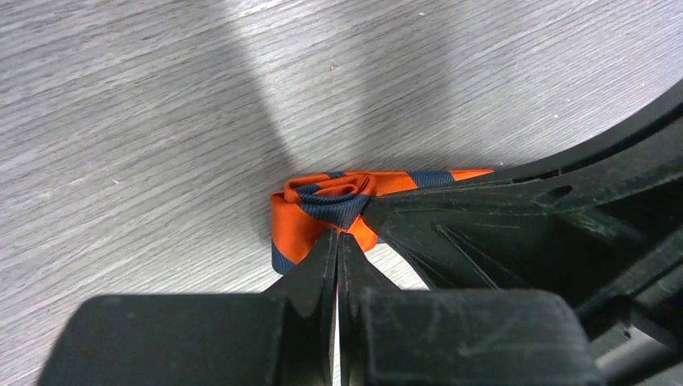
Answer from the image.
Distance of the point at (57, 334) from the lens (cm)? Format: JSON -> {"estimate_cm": 14.3}
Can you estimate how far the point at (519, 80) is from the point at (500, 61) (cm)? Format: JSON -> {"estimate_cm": 2.0}
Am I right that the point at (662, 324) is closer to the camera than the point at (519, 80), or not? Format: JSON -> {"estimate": true}
